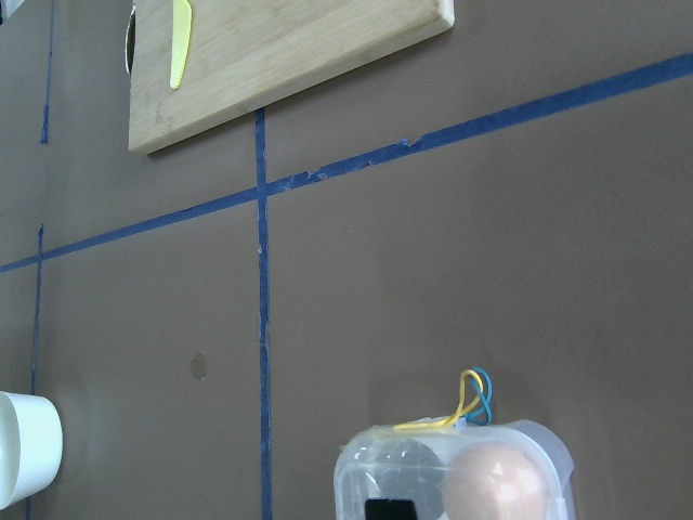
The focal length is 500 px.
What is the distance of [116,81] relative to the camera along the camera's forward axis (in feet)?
1.769

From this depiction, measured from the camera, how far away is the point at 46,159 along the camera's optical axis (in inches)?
24.89

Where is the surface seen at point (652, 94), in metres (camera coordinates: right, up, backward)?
(0.141, 0.076, -0.231)

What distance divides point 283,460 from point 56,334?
14.53 inches

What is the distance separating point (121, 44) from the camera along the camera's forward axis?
21.19 inches

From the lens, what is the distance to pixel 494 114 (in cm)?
27.7

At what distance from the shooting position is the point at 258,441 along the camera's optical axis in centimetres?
36.3

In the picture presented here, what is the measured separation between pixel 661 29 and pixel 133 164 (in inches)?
17.75

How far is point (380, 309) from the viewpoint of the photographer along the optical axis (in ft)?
1.018

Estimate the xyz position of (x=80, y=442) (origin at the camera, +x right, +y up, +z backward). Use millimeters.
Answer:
(-277, -191, -517)

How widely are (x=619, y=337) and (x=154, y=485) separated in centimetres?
39.1

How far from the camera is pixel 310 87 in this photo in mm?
361

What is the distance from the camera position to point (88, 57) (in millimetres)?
588

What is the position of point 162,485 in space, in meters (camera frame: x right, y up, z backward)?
(-0.158, -0.194, -0.426)

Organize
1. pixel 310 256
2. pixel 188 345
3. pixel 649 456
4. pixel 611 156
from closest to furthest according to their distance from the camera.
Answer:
1. pixel 649 456
2. pixel 611 156
3. pixel 310 256
4. pixel 188 345

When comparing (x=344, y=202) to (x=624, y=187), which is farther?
(x=344, y=202)

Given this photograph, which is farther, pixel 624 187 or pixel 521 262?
pixel 521 262

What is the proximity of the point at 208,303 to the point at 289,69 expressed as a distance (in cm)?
19.4

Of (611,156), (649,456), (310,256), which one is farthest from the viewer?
(310,256)

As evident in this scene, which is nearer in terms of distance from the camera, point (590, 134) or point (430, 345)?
point (590, 134)

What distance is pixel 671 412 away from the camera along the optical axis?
0.709ft

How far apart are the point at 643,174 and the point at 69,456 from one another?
0.579 meters

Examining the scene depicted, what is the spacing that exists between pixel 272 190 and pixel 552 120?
0.665 ft
